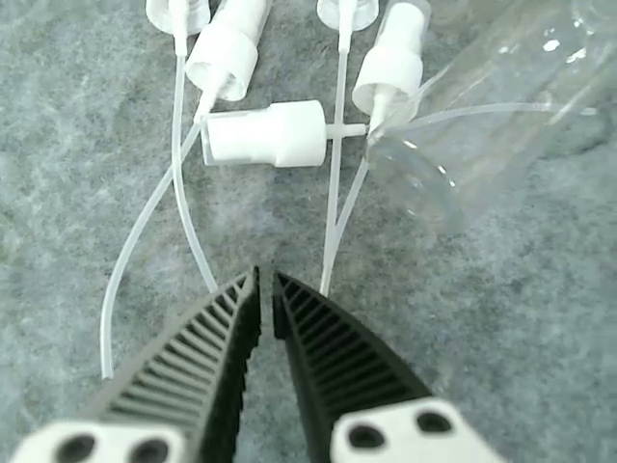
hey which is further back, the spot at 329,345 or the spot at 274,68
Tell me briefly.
Farther: the spot at 274,68

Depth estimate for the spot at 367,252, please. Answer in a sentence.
I'd say 0.141 meters.

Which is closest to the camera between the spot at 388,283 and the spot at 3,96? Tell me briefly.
The spot at 388,283.

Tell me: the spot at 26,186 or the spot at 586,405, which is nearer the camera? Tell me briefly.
The spot at 586,405.

